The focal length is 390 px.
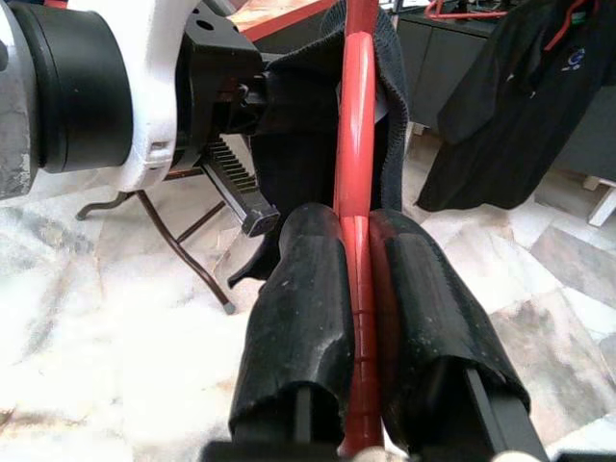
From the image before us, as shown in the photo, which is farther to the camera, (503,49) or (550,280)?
(550,280)

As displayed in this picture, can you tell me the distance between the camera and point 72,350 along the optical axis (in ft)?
2.905

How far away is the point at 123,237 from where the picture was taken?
114.6cm

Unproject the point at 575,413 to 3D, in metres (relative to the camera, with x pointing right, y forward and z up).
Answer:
(0.577, 0.841, -0.407)

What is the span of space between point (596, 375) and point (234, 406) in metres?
1.127

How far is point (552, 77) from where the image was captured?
0.889 metres

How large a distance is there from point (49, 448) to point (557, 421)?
1.034 m

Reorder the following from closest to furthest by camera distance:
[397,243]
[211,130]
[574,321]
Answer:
1. [397,243]
2. [211,130]
3. [574,321]

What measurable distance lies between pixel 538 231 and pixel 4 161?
141.3 centimetres

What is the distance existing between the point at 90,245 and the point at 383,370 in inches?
48.17

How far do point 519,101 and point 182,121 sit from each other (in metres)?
1.000

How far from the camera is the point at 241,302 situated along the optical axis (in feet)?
3.309

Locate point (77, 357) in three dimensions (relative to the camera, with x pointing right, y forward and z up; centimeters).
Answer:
(-52.4, 87.6, -29.8)

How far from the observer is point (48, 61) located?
101 millimetres

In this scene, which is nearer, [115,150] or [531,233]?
[115,150]

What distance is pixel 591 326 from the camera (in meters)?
0.994

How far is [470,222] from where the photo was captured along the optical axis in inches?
50.09

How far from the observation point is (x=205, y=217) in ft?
3.442

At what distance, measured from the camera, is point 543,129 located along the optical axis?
0.984 m

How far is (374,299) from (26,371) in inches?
40.96

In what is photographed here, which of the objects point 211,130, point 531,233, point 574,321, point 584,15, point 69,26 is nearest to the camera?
point 69,26

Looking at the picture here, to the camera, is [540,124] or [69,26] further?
[540,124]

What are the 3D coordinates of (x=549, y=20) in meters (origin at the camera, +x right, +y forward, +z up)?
(0.495, 0.799, 0.423)
